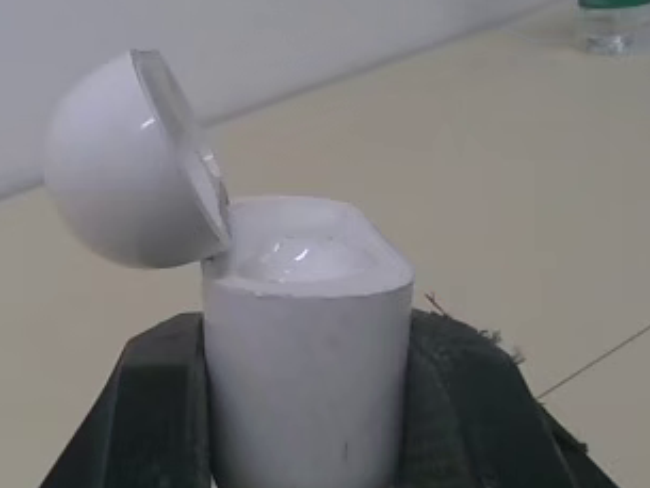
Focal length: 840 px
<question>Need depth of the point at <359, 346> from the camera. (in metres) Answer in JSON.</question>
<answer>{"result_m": 0.077}</answer>
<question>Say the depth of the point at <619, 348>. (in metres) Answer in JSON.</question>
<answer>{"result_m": 0.335}</answer>
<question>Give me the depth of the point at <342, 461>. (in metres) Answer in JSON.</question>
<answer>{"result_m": 0.079}</answer>
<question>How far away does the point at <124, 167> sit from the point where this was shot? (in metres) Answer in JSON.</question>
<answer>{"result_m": 0.073}</answer>
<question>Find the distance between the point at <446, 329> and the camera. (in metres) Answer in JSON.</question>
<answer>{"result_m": 0.084}</answer>
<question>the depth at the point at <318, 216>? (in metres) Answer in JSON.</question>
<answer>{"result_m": 0.086}</answer>
